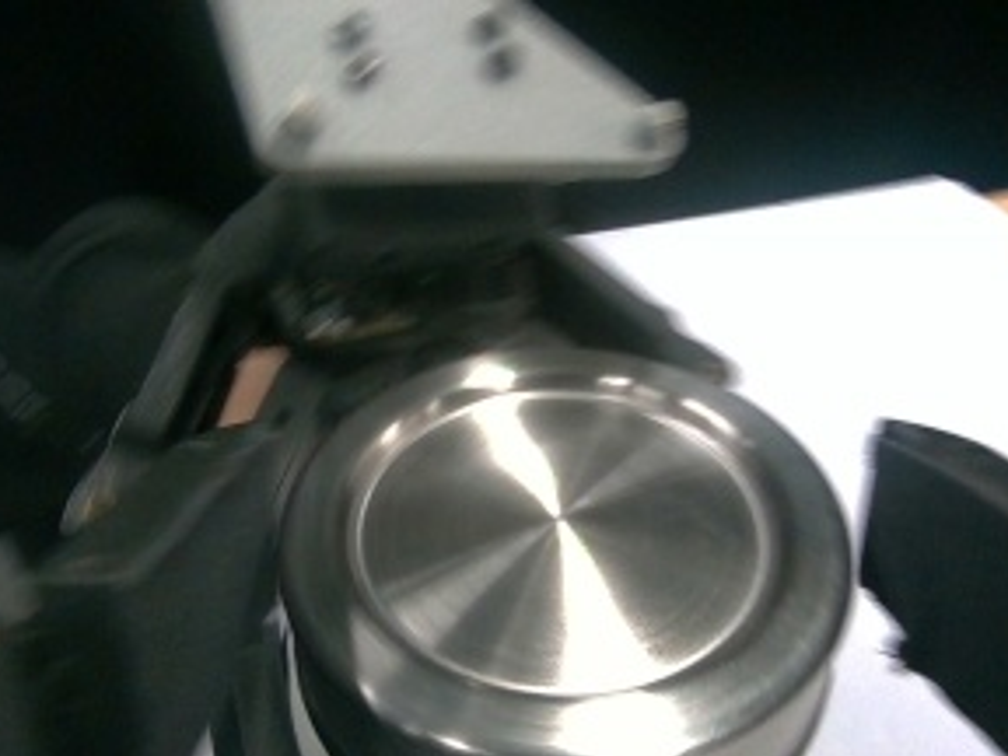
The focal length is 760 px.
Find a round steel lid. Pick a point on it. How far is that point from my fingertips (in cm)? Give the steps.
Where the fingertips would meet: pixel (559, 463), depth: about 11.2 cm
Round steel lid: pixel (568, 568), depth: about 8.1 cm
Forward = object depth - fingertip depth = 8.1 - 11.2 = -3.1 cm
Right of the fingertips: about -0.1 cm
Down from the fingertips: about 0.9 cm
Total distance = sqrt(forward^2 + right^2 + down^2) = sqrt((-3.1)^2 + (-0.1)^2 + 0.9^2) = 3.2 cm
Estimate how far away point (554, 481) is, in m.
0.088
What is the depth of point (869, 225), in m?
0.497
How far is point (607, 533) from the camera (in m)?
0.084
